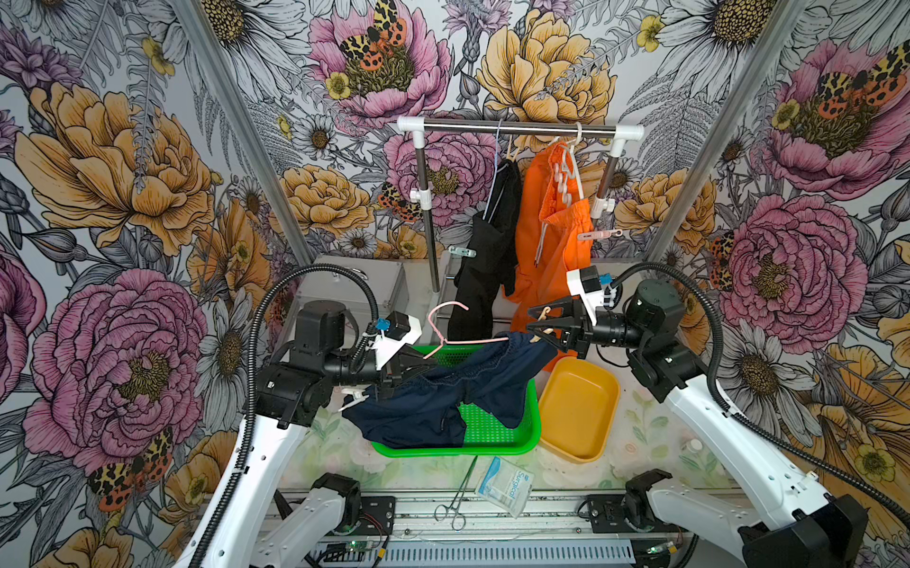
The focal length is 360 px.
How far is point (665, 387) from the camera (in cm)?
51.7
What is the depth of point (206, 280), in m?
0.786
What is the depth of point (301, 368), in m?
0.496
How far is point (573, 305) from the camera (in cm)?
60.5
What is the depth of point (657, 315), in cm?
51.8
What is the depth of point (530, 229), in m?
0.998
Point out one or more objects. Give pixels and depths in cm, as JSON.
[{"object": "pink clothespin", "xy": [583, 235], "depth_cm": 67.5}, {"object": "surgical mask packet", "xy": [506, 485], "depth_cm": 78.9}, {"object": "metal surgical scissors", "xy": [458, 522], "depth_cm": 75.1}, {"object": "yellow plastic tray", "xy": [579, 398], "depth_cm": 93.0}, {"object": "white hanger", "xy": [576, 170], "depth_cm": 70.4}]
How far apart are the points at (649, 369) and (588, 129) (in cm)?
44.6
